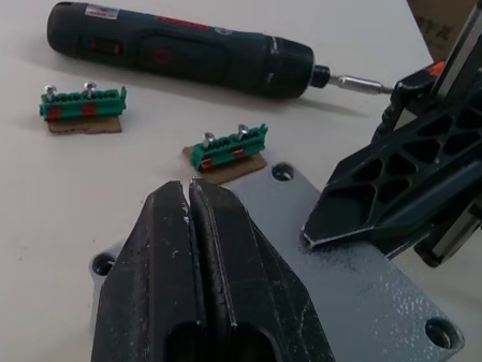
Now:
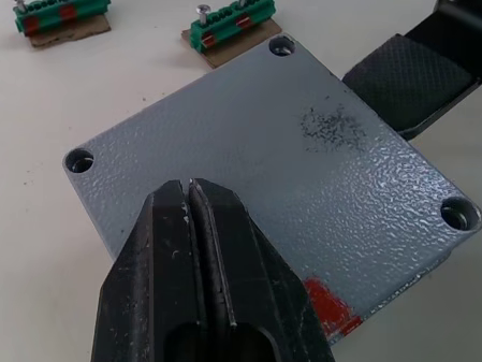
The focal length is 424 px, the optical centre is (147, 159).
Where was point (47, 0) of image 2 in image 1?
[73, 95]
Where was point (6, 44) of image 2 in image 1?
[26, 124]
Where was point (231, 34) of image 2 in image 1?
[226, 161]
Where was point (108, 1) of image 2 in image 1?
[124, 107]
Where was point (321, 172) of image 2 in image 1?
hidden
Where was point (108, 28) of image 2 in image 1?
[120, 130]
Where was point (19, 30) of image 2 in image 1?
[41, 114]
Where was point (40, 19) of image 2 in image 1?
[62, 110]
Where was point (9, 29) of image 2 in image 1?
[30, 111]
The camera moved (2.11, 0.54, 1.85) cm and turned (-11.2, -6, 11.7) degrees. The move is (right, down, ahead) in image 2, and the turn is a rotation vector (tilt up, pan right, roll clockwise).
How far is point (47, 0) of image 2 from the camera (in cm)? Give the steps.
Same point in image 1: (73, 95)
Lens distortion: small
Corrected for the turn = (73, 95) rotated by (11.2, 6, -11.7) degrees = (95, 21)
Shift in x = 95 - 47 = 48 px
Pixels from centre = 95 - 147 = -52 px
Depth = (focal length * move right - pixels from centre * move ahead) / shift = (424 * 2.11 - (-52) * 1.85) / 48 = (894.64 - (-96.2)) / 48 = 990.84 / 48 = 20.6 cm
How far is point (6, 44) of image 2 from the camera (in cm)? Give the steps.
Same point in image 1: (26, 124)
Lens distortion: small
Corrected for the turn = (26, 124) rotated by (11.2, 6, -11.7) degrees = (57, 62)
Shift in x = 57 - 6 = 51 px
Pixels from centre = 57 - 147 = -90 px
Depth = (focal length * move right - pixels from centre * move ahead) / shift = (424 * 2.11 - (-90) * 1.85) / 51 = (894.64 - (-166.5)) / 51 = 1061.14 / 51 = 20.8 cm
